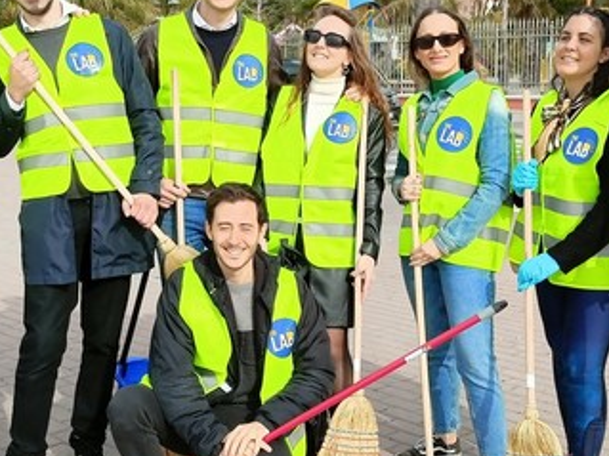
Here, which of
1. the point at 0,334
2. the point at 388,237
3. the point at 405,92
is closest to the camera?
the point at 0,334

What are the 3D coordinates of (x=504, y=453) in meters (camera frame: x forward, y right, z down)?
(3.91, 0.78, 0.88)

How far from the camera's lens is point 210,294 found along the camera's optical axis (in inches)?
141

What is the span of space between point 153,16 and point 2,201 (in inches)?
552

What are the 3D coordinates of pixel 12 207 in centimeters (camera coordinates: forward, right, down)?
(1145, -340, -25)

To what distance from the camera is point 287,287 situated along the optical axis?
3.63 m

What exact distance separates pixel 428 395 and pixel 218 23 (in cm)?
170

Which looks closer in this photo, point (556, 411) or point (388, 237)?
point (556, 411)

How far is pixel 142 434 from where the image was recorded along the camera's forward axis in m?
3.49

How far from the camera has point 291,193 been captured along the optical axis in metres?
3.90

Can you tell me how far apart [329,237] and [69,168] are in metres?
1.02

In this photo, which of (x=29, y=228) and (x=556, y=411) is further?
(x=556, y=411)

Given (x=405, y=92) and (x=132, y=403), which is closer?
(x=132, y=403)

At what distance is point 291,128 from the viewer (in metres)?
3.88

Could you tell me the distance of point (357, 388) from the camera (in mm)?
3523

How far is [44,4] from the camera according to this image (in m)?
3.63

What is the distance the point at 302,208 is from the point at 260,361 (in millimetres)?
631

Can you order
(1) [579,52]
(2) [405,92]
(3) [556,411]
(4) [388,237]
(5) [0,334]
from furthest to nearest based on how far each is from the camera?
(2) [405,92]
(4) [388,237]
(5) [0,334]
(3) [556,411]
(1) [579,52]

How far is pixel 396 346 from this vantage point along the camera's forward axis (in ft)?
19.8

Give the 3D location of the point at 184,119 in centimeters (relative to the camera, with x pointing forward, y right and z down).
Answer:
(405, -49, -45)

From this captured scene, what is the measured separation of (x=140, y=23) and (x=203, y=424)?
2146 cm

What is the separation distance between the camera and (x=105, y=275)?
147 inches

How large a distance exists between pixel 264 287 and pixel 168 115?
0.94 m
